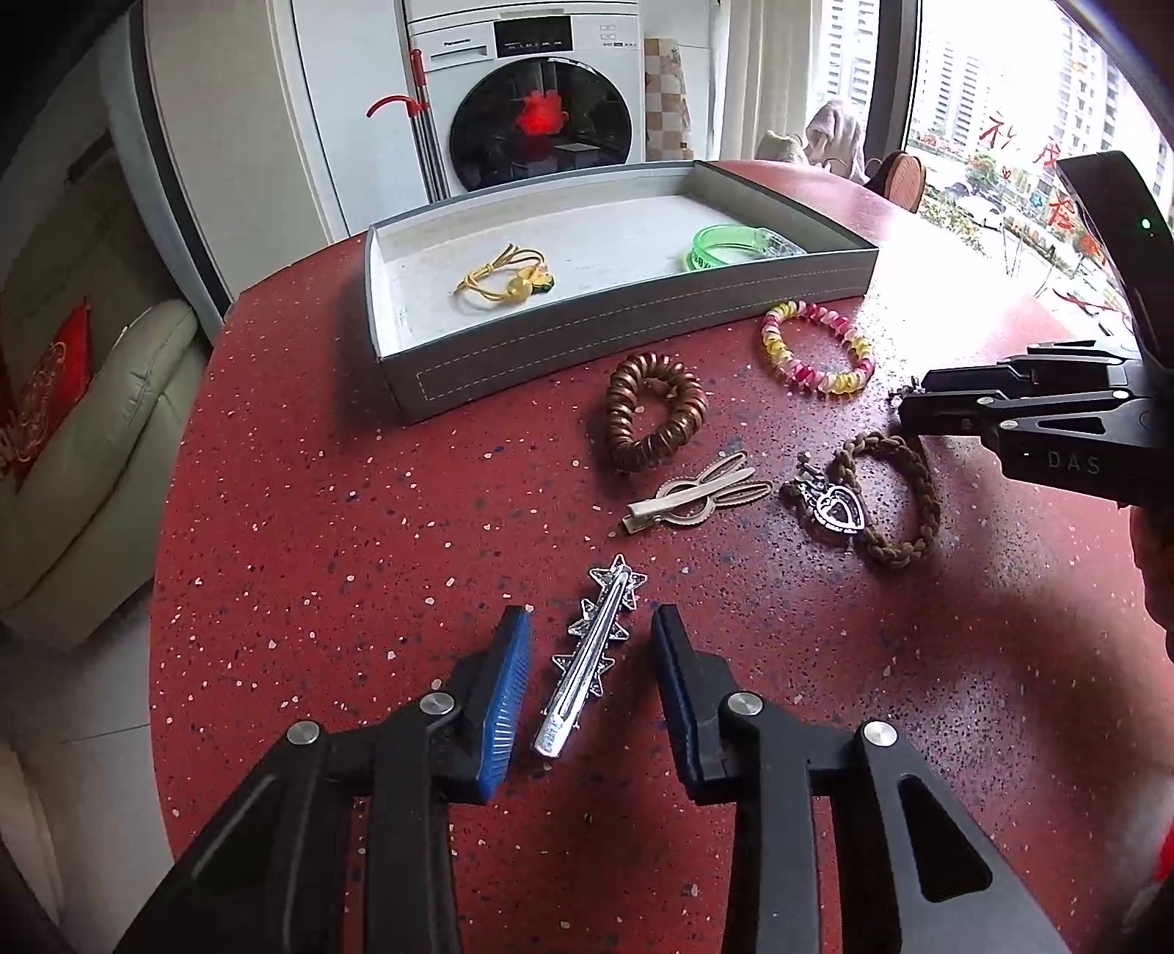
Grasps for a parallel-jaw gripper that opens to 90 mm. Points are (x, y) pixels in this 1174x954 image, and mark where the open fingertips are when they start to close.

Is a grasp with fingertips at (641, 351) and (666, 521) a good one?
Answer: No

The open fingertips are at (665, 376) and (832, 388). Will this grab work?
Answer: No

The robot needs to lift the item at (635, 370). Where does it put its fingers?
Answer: [[579, 409], [730, 433]]

